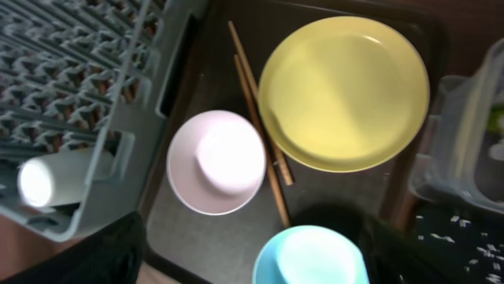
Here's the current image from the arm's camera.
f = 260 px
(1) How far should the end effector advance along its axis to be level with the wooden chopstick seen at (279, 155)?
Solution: Roughly 20.9 centimeters.
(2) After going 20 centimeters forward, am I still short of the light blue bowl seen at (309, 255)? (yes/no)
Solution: No.
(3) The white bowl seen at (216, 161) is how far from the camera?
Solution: Roughly 33.8 centimeters.
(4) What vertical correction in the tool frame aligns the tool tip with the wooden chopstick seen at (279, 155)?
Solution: 7.6 centimeters down.
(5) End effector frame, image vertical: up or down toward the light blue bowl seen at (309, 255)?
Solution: Down.
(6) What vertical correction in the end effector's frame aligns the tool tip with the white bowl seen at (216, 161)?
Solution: 9.4 centimeters down.
